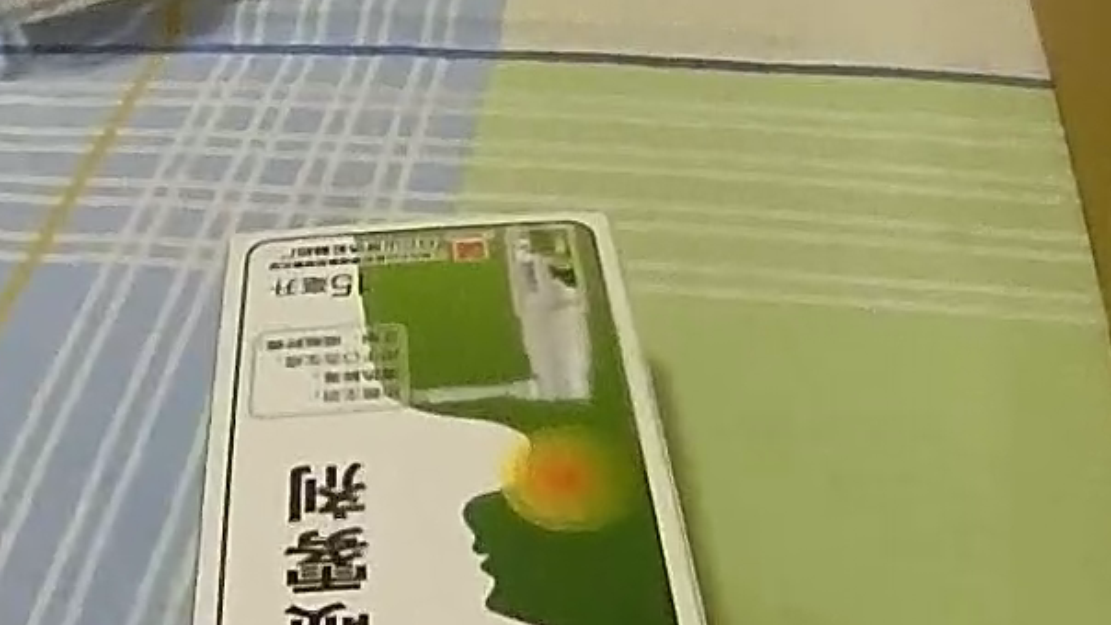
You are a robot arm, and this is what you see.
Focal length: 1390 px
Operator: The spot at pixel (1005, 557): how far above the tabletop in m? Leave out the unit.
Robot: 0.000
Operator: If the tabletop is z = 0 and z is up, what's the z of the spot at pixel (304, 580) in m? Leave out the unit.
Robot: 0.045
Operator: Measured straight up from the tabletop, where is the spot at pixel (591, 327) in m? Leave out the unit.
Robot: 0.034
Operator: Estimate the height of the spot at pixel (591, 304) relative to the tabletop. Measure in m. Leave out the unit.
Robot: 0.033
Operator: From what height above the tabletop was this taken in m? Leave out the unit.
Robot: 0.153
